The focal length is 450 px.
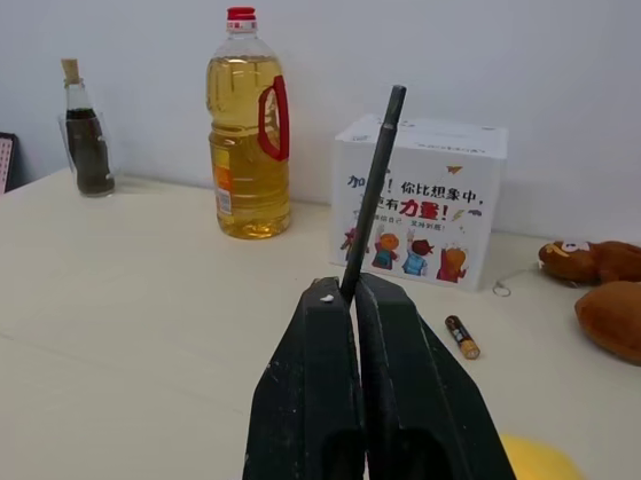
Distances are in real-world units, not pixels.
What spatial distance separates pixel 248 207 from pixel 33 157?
0.53m

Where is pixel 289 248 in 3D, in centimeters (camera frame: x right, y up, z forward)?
(-4.0, -1.0, 56.8)

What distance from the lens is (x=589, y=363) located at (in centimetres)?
40.1

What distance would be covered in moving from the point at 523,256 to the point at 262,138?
0.36 meters

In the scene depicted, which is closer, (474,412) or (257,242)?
(474,412)

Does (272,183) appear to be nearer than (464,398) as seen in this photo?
No

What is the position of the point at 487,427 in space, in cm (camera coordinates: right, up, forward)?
(2.3, -2.6, 6.1)

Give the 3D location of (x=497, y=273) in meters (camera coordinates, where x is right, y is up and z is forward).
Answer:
(0.207, -0.039, 0.535)

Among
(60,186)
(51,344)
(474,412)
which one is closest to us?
(474,412)

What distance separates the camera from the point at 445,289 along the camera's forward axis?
0.50 meters

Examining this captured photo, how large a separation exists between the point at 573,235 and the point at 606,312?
210mm

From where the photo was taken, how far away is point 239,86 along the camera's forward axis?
52.0 centimetres

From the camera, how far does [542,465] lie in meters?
0.26

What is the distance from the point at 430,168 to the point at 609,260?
226 mm

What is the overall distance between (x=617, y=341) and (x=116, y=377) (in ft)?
1.42

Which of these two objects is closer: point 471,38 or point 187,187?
point 471,38

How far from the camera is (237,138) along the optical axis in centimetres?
53.9

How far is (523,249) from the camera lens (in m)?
0.58

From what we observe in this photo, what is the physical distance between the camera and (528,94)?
21.35 inches

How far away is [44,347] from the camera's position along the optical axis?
0.39 metres

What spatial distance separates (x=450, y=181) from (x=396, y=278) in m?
0.13

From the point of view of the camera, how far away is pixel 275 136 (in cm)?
54.8

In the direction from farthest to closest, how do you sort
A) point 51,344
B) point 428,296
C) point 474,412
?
point 428,296
point 51,344
point 474,412
